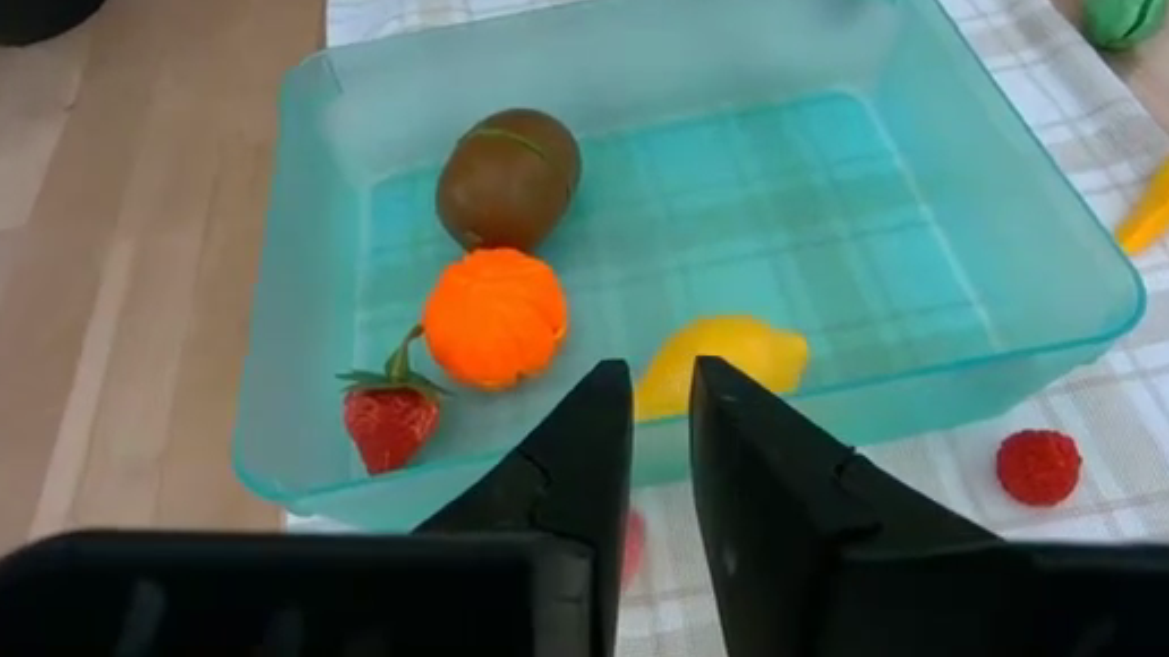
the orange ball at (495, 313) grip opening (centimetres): 4.8
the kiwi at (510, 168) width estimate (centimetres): 6.1
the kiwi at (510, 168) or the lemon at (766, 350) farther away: kiwi
